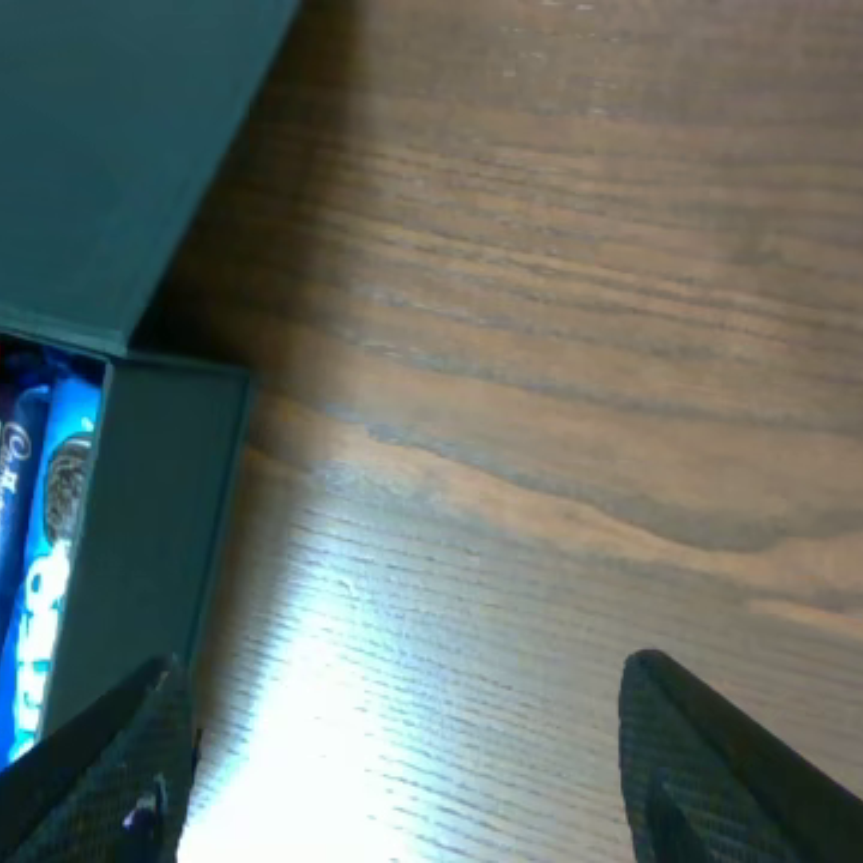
Q1. If a left-to-right scan line sweeps across the photo, does it pass the gripper after or before the blue packet at (10, 435)?
A1. After.

Q2. Suppose you trimmed away the right half of the picture. Would most of the blue packet at (10, 435) remain?
A2. Yes.

